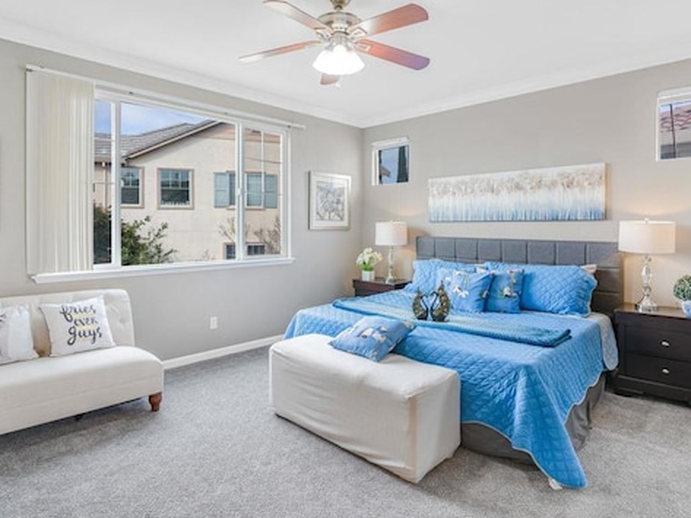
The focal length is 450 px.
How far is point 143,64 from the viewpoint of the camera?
3.82 m

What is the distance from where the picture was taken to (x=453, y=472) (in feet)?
8.12

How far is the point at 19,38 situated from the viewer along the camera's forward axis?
3159 millimetres

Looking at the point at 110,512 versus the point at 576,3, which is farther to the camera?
the point at 576,3

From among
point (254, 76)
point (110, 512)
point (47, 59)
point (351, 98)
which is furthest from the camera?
point (351, 98)

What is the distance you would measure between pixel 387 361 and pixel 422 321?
2.04ft

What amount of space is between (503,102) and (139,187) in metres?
3.74

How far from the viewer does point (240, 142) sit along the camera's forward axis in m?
4.69

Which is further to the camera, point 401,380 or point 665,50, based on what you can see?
point 665,50

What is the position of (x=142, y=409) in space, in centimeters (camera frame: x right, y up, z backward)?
(-148, -109, -330)

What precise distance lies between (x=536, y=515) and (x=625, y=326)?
203cm

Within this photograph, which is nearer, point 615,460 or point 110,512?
point 110,512

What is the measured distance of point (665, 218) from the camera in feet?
12.1

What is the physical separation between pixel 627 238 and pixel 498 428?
6.57 feet

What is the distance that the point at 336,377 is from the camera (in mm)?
2691

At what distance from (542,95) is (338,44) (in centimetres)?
255

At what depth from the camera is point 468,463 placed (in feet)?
8.40

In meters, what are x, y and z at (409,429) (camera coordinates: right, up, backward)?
(0.33, -0.87, -2.34)

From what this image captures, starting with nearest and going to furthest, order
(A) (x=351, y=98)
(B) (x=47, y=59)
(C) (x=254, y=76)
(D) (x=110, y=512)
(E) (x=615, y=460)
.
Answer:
(D) (x=110, y=512) → (E) (x=615, y=460) → (B) (x=47, y=59) → (C) (x=254, y=76) → (A) (x=351, y=98)

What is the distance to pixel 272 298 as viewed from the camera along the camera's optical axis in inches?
197

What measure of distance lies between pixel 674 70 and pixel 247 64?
11.7 feet

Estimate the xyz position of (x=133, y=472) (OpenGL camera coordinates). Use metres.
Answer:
(-1.15, -1.16, -2.47)

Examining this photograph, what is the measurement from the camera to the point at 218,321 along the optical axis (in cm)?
454
